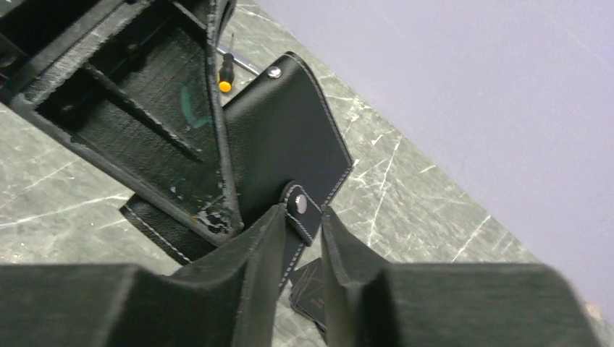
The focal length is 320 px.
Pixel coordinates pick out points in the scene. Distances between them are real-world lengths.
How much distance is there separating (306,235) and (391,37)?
1.721ft

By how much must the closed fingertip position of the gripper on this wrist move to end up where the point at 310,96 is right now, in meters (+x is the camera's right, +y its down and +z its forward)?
(0.005, -0.056, 0.007)

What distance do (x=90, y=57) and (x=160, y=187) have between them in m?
0.049

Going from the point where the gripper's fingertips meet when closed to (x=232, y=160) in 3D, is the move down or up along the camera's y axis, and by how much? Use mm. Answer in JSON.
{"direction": "up", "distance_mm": 24}

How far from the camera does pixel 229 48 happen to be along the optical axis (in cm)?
54.5

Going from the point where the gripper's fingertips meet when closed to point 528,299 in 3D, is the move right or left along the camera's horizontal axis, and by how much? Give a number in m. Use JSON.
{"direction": "right", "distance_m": 0.027}

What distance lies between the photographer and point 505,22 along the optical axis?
47.5 centimetres

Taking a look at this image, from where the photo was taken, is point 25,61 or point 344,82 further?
point 344,82

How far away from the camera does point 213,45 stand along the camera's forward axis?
0.119m

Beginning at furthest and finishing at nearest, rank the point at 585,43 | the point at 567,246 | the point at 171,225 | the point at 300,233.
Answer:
the point at 567,246 → the point at 585,43 → the point at 300,233 → the point at 171,225

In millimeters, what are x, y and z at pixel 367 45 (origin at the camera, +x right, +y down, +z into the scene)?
(106, -245, 607)

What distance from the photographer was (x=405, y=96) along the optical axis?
2.020ft

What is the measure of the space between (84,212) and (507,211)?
0.688 m

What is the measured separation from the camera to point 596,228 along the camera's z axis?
21.51 inches

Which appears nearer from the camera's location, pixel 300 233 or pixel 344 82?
pixel 300 233

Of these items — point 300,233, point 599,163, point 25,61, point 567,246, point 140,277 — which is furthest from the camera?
point 567,246

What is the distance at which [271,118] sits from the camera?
0.145 metres

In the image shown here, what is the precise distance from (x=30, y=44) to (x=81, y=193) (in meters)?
0.266

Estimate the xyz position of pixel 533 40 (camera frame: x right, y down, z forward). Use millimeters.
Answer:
(333, -198, 467)

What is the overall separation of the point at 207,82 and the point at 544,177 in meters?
0.625

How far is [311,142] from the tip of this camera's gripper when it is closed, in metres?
0.036

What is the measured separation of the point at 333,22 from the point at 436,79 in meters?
0.229

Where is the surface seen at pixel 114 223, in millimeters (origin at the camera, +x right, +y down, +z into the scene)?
(-197, 51, 310)

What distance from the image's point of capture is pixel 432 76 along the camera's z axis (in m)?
0.572

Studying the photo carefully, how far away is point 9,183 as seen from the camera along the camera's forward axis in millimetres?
288

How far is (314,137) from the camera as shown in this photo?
0.529 feet

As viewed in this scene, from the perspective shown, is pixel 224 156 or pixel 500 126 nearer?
pixel 224 156
